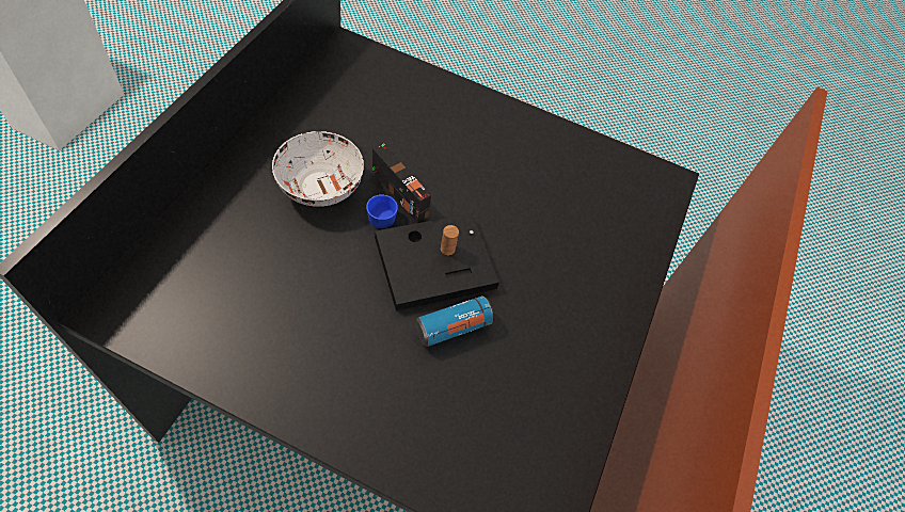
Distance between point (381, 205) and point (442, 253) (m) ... 0.169 m
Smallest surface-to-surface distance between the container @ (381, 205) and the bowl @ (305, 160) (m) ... 0.033 m
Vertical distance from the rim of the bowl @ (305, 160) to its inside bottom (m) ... 0.065 m
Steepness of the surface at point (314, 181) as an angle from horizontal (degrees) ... 0 deg
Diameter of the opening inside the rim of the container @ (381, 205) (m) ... 0.056 m
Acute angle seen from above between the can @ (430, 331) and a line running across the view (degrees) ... 24 deg
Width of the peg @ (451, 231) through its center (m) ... 0.028 m
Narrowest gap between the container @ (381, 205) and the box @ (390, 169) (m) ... 0.022 m
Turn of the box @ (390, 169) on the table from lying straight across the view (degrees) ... 52 deg
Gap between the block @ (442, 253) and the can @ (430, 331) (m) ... 0.024 m
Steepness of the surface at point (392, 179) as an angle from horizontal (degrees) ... 89 deg
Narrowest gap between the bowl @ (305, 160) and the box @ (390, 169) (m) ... 0.026 m
